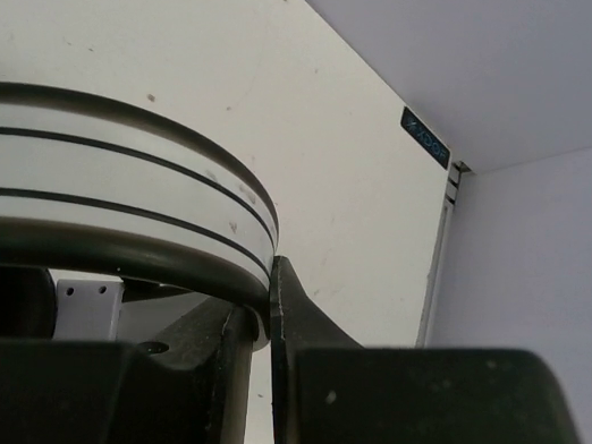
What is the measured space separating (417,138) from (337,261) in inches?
9.02

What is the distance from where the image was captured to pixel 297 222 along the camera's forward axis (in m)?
0.436

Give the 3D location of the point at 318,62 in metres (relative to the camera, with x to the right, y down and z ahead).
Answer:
(0.024, -0.175, 0.487)

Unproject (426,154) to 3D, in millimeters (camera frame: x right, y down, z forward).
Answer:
(174, -90, 596)

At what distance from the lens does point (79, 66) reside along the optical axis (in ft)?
1.062

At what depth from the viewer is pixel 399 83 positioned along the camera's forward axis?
56.4 centimetres

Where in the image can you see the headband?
(91, 167)

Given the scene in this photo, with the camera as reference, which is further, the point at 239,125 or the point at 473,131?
the point at 473,131

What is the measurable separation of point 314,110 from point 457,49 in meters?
0.179

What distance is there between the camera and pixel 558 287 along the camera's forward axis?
1.677 feet

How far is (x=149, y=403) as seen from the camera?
0.127 ft

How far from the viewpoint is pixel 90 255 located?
78mm

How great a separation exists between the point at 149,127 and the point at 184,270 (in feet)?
0.100

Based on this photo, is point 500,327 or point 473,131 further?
point 473,131

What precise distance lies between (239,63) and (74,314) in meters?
0.315

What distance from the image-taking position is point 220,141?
0.393 metres

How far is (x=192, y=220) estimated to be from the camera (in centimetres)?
9.2

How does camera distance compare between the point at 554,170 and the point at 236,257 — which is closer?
the point at 236,257
